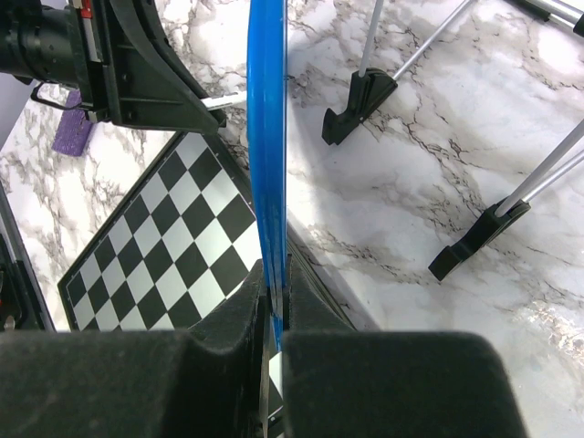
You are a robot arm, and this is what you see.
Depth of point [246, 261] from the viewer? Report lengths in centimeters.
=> 33.0 centimeters
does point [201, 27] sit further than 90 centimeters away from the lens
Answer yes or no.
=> No
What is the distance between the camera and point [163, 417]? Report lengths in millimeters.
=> 32 millimeters
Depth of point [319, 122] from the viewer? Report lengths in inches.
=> 13.3 inches
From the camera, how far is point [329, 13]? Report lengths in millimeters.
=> 352 millimeters
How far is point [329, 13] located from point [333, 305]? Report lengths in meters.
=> 0.281 meters
